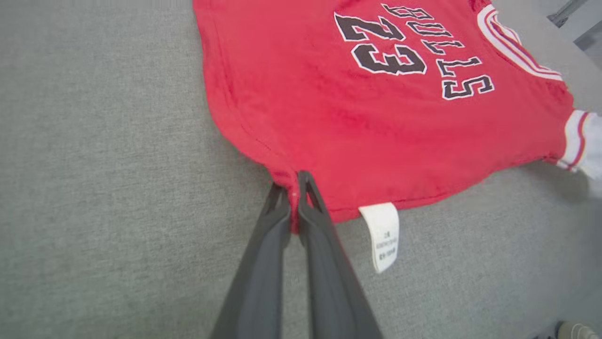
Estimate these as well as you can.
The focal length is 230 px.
Q1. Say how far the spot at pixel (203, 117) is from the spot at pixel (174, 117).
A) 0.02 meters
B) 0.04 meters
A1. A) 0.02 meters

Q2. Say how far the spot at pixel (160, 16) is from the spot at pixel (513, 21).
A) 0.49 meters
B) 1.42 meters
C) 0.70 meters
D) 1.00 meters
A2. A) 0.49 meters

Q3. Say how far the spot at pixel (443, 60) is from the spot at pixel (399, 82).
A) 0.25 meters
B) 0.08 meters
C) 0.14 meters
D) 0.43 meters
A3. B) 0.08 meters

Q4. How far away from the viewer does the spot at pixel (443, 60) sit?
A) 0.49 meters
B) 0.35 meters
C) 0.68 meters
D) 0.25 meters
A4. D) 0.25 meters

Q5. Roughly how much farther back than the spot at pixel (203, 117) is the spot at pixel (513, 21)?
A) 0.02 meters
B) 0.04 meters
C) 0.17 meters
D) 0.08 meters
A5. C) 0.17 meters

Q6. What's the depth to the spot at pixel (174, 117)?
A) 0.24 meters
B) 0.08 meters
C) 0.17 meters
D) 0.11 meters
A6. C) 0.17 meters

Q7. Range to the spot at pixel (160, 16)?
A) 0.12 meters
B) 0.21 meters
C) 0.37 meters
A7. B) 0.21 meters

Q8. How far back from the lens is the spot at pixel (134, 184)?
A) 0.25 meters
B) 0.14 meters
A8. B) 0.14 meters

